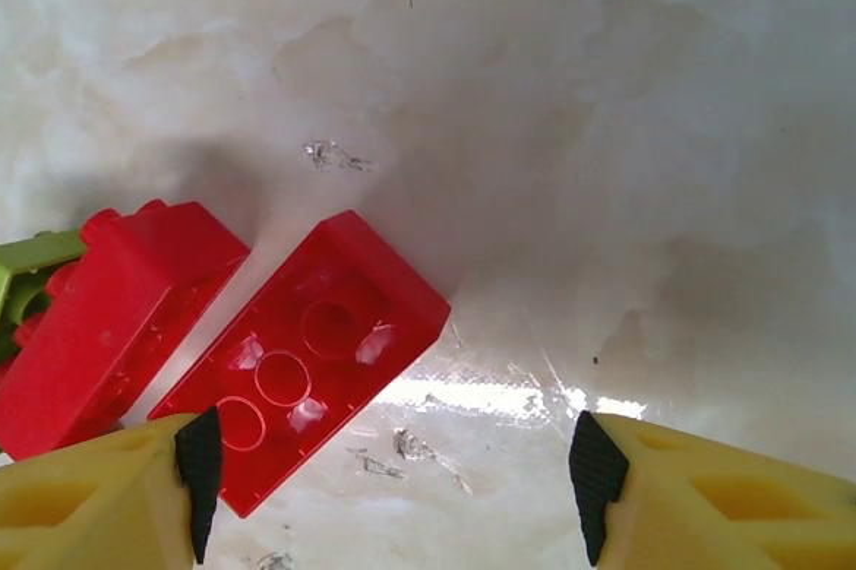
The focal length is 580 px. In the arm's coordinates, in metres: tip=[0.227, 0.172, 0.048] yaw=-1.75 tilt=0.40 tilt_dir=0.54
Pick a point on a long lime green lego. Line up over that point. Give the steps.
Long lime green lego: at (8, 274)
Going straight down, the gripper lands at: (441, 352)
Error right in the picture ~ -0.086 m
Error up in the picture ~ 0.021 m
Picture right, in the arm's axes = (cos(yaw), sin(yaw)) = (cos(-1.75), sin(-1.75)) = (-0.178, -0.984)
Picture up, in the arm's axes = (-sin(yaw), cos(yaw)) = (0.984, -0.178)
Move = error right * picture right + error up * picture up = -0.086 * (-0.178, -0.984) + 0.021 * (0.984, -0.178) = (0.036, 0.081) m
Target = tip + move = (0.227, 0.172) + (0.036, 0.081) = (0.263, 0.253) m
Length of the move = sqrt(0.036**2 + 0.081**2) = 0.089 m
Lined up to begin with (within 0.02 m)? 0.089 >= 0.02, so no
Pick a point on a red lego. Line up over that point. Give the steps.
Red lego: at (343, 314)
Going straight down, the gripper lands at: (441, 352)
Error right in the picture ~ -0.016 m
Error up in the picture ~ 0.014 m
Picture right, in the arm's axes = (cos(yaw), sin(yaw)) = (cos(-1.75), sin(-1.75)) = (-0.178, -0.984)
Picture up, in the arm's axes = (-sin(yaw), cos(yaw)) = (0.984, -0.178)
Move = error right * picture right + error up * picture up = -0.016 * (-0.178, -0.984) + 0.014 * (0.984, -0.178) = (0.017, 0.013) m
Target = tip + move = (0.227, 0.172) + (0.017, 0.013) = (0.244, 0.185) m
Length of the move = sqrt(0.017**2 + 0.013**2) = 0.021 m
Lined up to begin with (within 0.02 m)? 0.021 >= 0.02, so no
